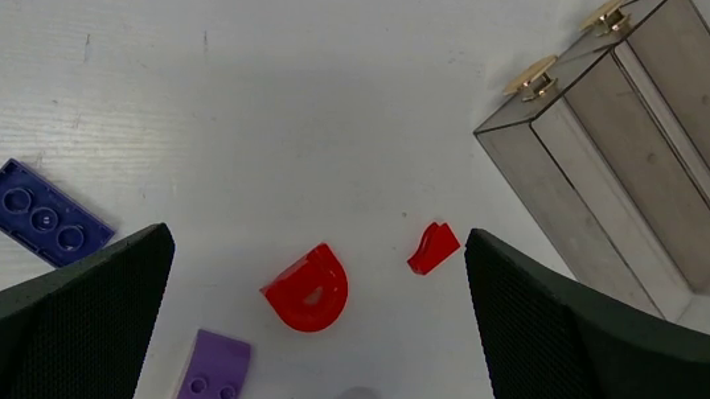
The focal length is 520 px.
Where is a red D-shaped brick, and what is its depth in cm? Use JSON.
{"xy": [307, 296], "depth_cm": 29.5}
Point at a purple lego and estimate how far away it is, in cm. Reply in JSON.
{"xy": [208, 397], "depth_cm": 27.1}
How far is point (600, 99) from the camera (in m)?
0.377
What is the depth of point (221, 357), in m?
0.280
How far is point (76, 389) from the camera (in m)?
0.098
